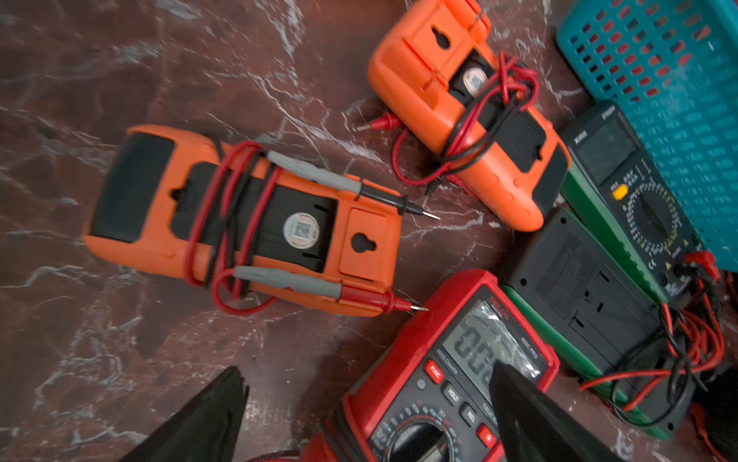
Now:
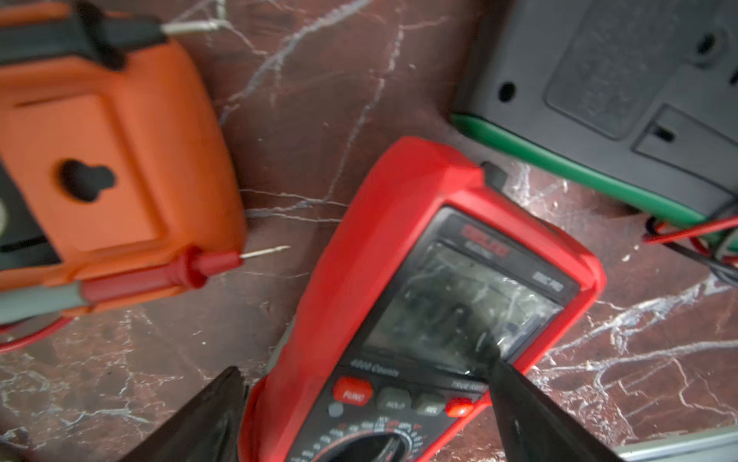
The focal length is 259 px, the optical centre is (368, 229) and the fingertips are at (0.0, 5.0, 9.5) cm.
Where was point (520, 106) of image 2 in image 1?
[528, 289]
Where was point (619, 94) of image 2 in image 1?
[562, 300]
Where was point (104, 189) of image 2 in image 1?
[368, 250]
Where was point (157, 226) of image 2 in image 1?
[378, 275]
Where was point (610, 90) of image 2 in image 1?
[559, 297]
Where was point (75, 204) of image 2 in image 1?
[353, 250]
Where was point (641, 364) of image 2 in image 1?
out of view
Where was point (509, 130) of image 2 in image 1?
[523, 297]
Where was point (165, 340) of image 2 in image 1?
[260, 367]
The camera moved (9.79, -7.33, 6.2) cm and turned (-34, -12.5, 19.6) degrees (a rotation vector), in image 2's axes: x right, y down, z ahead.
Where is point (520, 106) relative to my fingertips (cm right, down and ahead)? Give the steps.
Same point in image 1: (528, 289)
Lens distortion: small
With the camera's turn undone = (528, 289) rotated by (34, 12.5, -19.6) degrees = (633, 35)
Parallax in x = 633 - 520 = 113 px
Pixels from centre = 633 - 368 = 265 px
Depth = (focal length * move right - pixels from centre * move ahead) / parallax = (259 * 9.79 - 265 * 6.2) / 113 = (2535.61 - 1643) / 113 = 892.61 / 113 = 7.9 cm
Right of the camera ≈ 4.7 cm
Down from the camera ≈ -3.5 cm
From the fingertips = (right, down, depth) - fingertips = (4.7, -3.5, 7.9) - (0.0, 5.0, 9.5) = (4.7, -8.5, -1.6) cm
Would the fingertips close on that exact spot? no
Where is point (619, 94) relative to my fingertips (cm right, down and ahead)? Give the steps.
Same point in image 1: (562, 300)
Lens distortion: small
With the camera's turn undone = (562, 300) rotated by (34, 12.5, -19.6) degrees = (688, 31)
Parallax in x = 688 - 619 = 69 px
Pixels from centre = 688 - 368 = 320 px
Depth = (focal length * move right - pixels from centre * move ahead) / parallax = (259 * 9.79 - 320 * 6.2) / 69 = (2535.61 - 1984) / 69 = 551.61 / 69 = 8.0 cm
Right of the camera ≈ 7.8 cm
Down from the camera ≈ -3.9 cm
From the fingertips = (right, down, depth) - fingertips = (7.8, -3.9, 8.0) - (0.0, 5.0, 9.5) = (7.8, -8.9, -1.5) cm
Would the fingertips close on that exact spot? no
